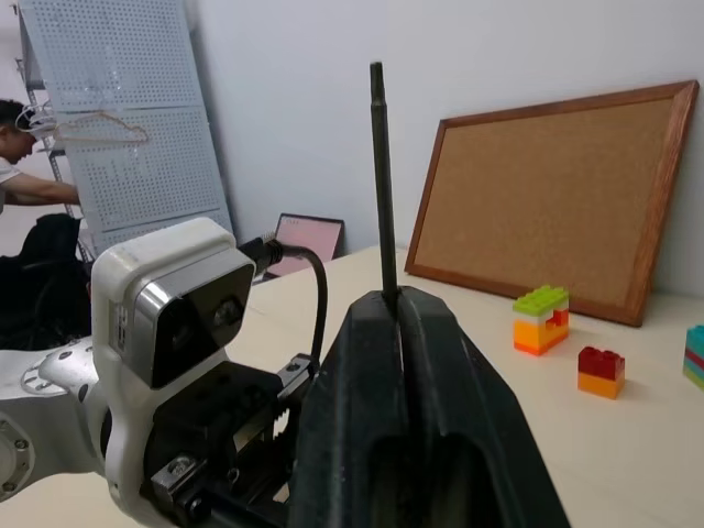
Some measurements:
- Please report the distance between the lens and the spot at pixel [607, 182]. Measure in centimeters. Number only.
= 54.3
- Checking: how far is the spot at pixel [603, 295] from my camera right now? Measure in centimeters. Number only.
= 51.9
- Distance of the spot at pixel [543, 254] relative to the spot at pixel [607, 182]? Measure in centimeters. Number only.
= 11.9
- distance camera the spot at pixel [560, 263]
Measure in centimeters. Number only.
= 56.9
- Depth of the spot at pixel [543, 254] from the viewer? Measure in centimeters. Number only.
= 58.9
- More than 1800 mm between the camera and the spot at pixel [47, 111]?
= Nope
